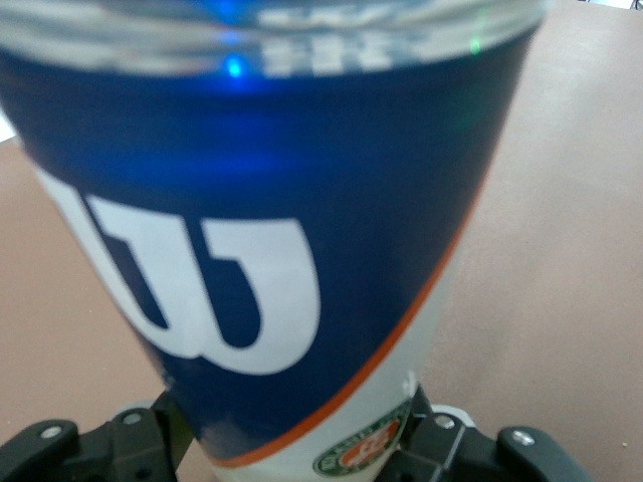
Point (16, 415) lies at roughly 204 mm from the camera.
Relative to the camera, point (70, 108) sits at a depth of 89 mm.
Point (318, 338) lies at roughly 88 mm from the camera.
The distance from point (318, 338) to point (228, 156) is 46 mm.
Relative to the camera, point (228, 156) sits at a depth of 87 mm.
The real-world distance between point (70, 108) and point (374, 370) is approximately 95 mm.
